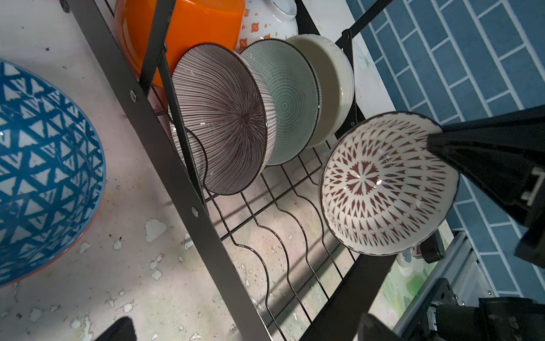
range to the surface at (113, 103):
21.3 cm
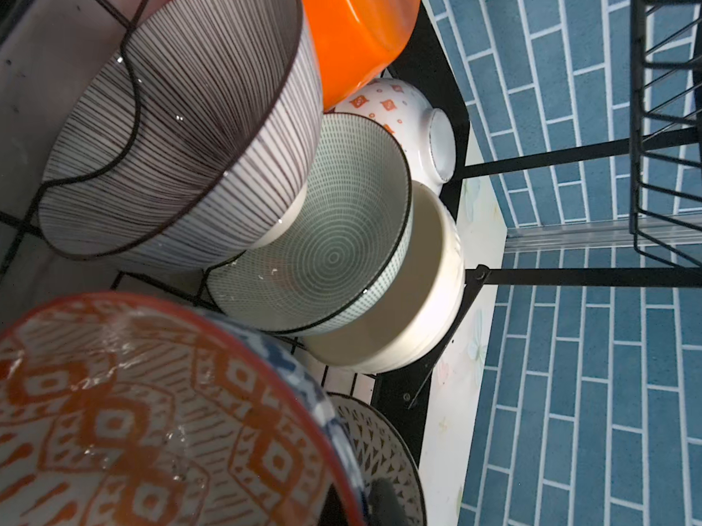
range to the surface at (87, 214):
14.0 cm
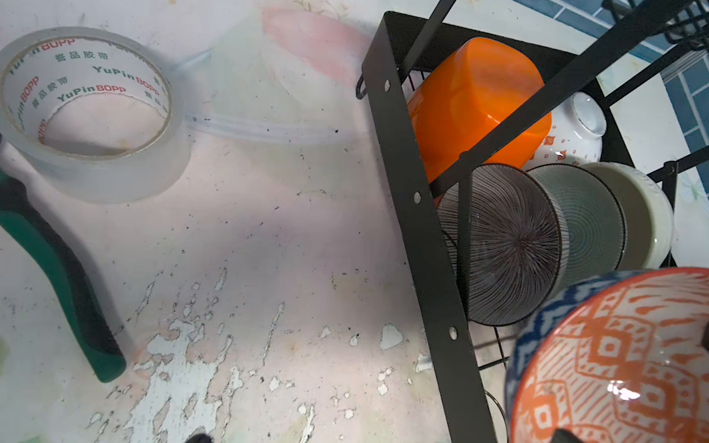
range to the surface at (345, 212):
29.8 cm
